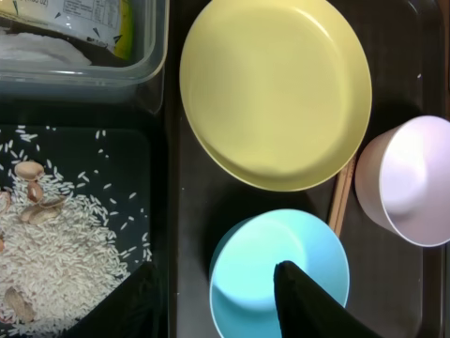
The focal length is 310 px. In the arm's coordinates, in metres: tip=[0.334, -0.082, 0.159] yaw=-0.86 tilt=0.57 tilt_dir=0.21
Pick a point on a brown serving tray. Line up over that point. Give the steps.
Brown serving tray: at (186, 216)
Spot straight below the gripper: (154, 217)
Gap right in the image ≈ 0.027 m
Gap up in the image ≈ 0.001 m
Image right, in the arm's axes = (cos(yaw), sin(yaw)) = (cos(-0.86), sin(-0.86)) = (0.652, -0.758)
Image up, in the arm's axes = (-sin(yaw), cos(yaw)) = (0.758, 0.652)
Move = gap right · image right + gap up · image up = 0.027 · (0.652, -0.758) + 0.001 · (0.758, 0.652) = (0.018, -0.020) m
Goal = tip + move = (0.334, -0.082) + (0.018, -0.020) = (0.352, -0.102) m
Distance to move = √(0.018² + (-0.020)²) = 0.027 m
Lined up to begin with (within 0.02 m)? 0.027 ≥ 0.02, so no
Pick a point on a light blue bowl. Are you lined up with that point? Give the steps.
Light blue bowl: at (260, 253)
Spot straight below the gripper: (154, 217)
Gap right in the image ≈ 0.095 m
Gap up in the image ≈ -0.035 m
Image right, in the arm's axes = (cos(yaw), sin(yaw)) = (cos(-0.86), sin(-0.86)) = (0.652, -0.758)
Image up, in the arm's axes = (-sin(yaw), cos(yaw)) = (0.758, 0.652)
Move = gap right · image right + gap up · image up = 0.095 · (0.652, -0.758) + (-0.035) · (0.758, 0.652) = (0.035, -0.095) m
Goal = tip + move = (0.334, -0.082) + (0.035, -0.095) = (0.369, -0.177) m
Distance to move = √(0.035² + (-0.095)²) = 0.101 m
Lined up (within 0.02 m)? 0.101 ≥ 0.02, so no
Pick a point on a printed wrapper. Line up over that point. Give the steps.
Printed wrapper: at (73, 14)
Spot straight below the gripper: (154, 217)
Gap right in the image ≈ -0.065 m
Gap up in the image ≈ 0.152 m
Image right, in the arm's axes = (cos(yaw), sin(yaw)) = (cos(-0.86), sin(-0.86)) = (0.652, -0.758)
Image up, in the arm's axes = (-sin(yaw), cos(yaw)) = (0.758, 0.652)
Move = gap right · image right + gap up · image up = -0.065 · (0.652, -0.758) + 0.152 · (0.758, 0.652) = (0.073, 0.148) m
Goal = tip + move = (0.334, -0.082) + (0.073, 0.148) = (0.407, 0.066) m
Distance to move = √(0.073² + 0.148²) = 0.165 m
Lined up to begin with (within 0.02 m)? 0.165 ≥ 0.02, so no
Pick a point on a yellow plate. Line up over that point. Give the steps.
Yellow plate: at (274, 89)
Spot straight below the gripper: (154, 217)
Gap right in the image ≈ 0.108 m
Gap up in the image ≈ 0.117 m
Image right, in the arm's axes = (cos(yaw), sin(yaw)) = (cos(-0.86), sin(-0.86)) = (0.652, -0.758)
Image up, in the arm's axes = (-sin(yaw), cos(yaw)) = (0.758, 0.652)
Move = gap right · image right + gap up · image up = 0.108 · (0.652, -0.758) + 0.117 · (0.758, 0.652) = (0.159, -0.006) m
Goal = tip + move = (0.334, -0.082) + (0.159, -0.006) = (0.493, -0.088) m
Distance to move = √(0.159² + (-0.006)²) = 0.159 m
Lined up to begin with (within 0.02 m)? 0.159 ≥ 0.02, so no
